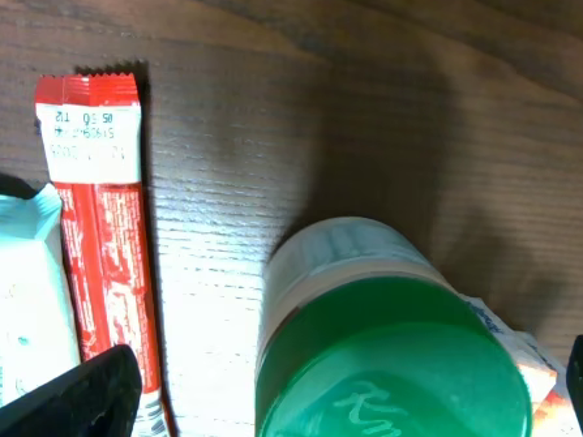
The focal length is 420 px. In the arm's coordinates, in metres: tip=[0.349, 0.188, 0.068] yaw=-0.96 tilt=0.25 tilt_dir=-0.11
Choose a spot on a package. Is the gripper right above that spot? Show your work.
Package: pixel (3, 317)
Where the gripper would land: (344, 379)
Error right in the image ≈ -0.104 m
Error up in the image ≈ -0.007 m, after correcting for the viewing angle (in raw pixels, the point is above the landing spot)
Image right, in the arm's axes = (cos(yaw), sin(yaw)) = (cos(-0.96), sin(-0.96)) = (0.574, -0.819)
Image up, in the arm's axes = (-sin(yaw), cos(yaw)) = (0.819, 0.574)
Move = error right * image right + error up * image up = -0.104 * (0.574, -0.819) + (-0.007) * (0.819, 0.574) = (-0.065, 0.081) m
New position = tip + move = (0.349, 0.188) + (-0.065, 0.081) = (0.284, 0.269) m
Length of the move = sqrt((-0.065)^2 + 0.081^2) = 0.104 m
Lined up (within 0.02 m)? 0.104 >= 0.02, so no
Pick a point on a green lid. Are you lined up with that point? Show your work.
Green lid: pixel (391, 382)
Where the gripper would land: (344, 379)
Error right in the image ≈ 0.009 m
Error up in the image ≈ 0.004 m
Image right, in the arm's axes = (cos(yaw), sin(yaw)) = (cos(-0.96), sin(-0.96)) = (0.574, -0.819)
Image up, in the arm's axes = (-sin(yaw), cos(yaw)) = (0.819, 0.574)
Move = error right * image right + error up * image up = 0.009 * (0.574, -0.819) + 0.004 * (0.819, 0.574) = (0.008, -0.005) m
New position = tip + move = (0.349, 0.188) + (0.008, -0.005) = (0.357, 0.183) m
Length of the move = sqrt(0.008^2 + (-0.005)^2) = 0.009 m
Lined up (within 0.02 m)? 0.009 < 0.02, so yes
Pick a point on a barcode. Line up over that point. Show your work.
Barcode: pixel (150, 435)
Where the gripper would land: (344, 379)
Error right in the image ≈ -0.068 m
Error up in the image ≈ -0.068 m
Image right, in the arm's axes = (cos(yaw), sin(yaw)) = (cos(-0.96), sin(-0.96)) = (0.574, -0.819)
Image up, in the arm's axes = (-sin(yaw), cos(yaw)) = (0.819, 0.574)
Move = error right * image right + error up * image up = -0.068 * (0.574, -0.819) + (-0.068) * (0.819, 0.574) = (-0.095, 0.017) m
New position = tip + move = (0.349, 0.188) + (-0.095, 0.017) = (0.254, 0.205) m
Length of the move = sqrt((-0.095)^2 + 0.017^2) = 0.097 m
Already lined up (within 0.02 m)? 0.097 >= 0.02, so no
